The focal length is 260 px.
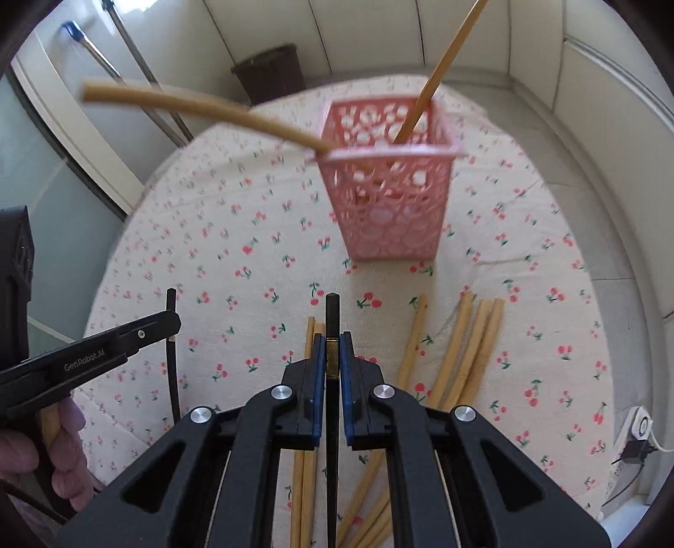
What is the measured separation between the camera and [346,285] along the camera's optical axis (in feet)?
0.647

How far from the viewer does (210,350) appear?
198mm

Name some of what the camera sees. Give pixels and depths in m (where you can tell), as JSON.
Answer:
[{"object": "pink perforated holder", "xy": [389, 184], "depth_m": 0.127}, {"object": "dark bin", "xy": [269, 76], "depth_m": 0.665}, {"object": "plug", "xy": [631, 446]}]

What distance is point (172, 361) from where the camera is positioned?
165mm

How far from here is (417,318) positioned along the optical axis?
0.170 meters

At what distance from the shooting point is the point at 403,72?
83.2cm

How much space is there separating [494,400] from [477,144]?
268mm

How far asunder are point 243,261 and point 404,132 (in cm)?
17.7

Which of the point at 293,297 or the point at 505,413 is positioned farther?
the point at 293,297

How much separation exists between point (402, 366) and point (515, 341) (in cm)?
8.4

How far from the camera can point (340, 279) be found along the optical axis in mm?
201

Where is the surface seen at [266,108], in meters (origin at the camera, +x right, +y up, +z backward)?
(-0.122, 0.314, -0.394)

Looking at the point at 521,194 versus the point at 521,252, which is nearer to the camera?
the point at 521,252

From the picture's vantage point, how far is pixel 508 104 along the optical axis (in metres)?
0.686

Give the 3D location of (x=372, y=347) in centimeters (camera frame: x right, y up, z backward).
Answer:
(2.7, -4.6, -17.0)

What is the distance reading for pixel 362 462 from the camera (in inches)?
5.31

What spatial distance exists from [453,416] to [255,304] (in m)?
0.178

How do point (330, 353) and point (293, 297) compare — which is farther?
point (293, 297)
